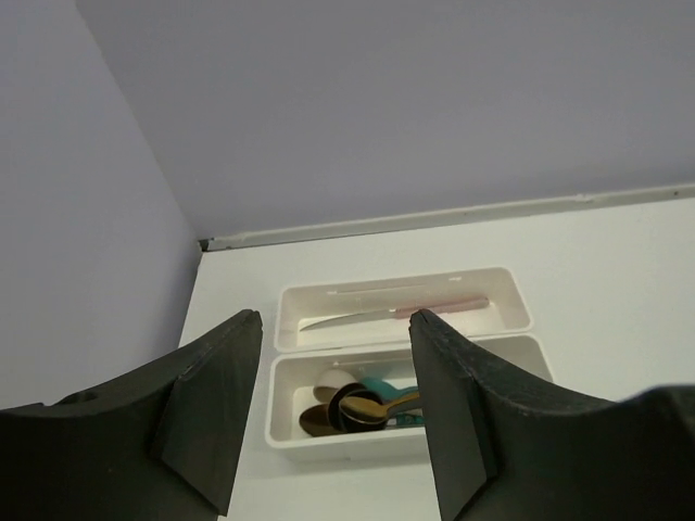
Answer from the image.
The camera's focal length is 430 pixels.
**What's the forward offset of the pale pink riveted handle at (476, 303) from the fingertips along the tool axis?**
0.215 m more.

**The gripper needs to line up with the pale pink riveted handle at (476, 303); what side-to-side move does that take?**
Roughly 0.163 m to the right.

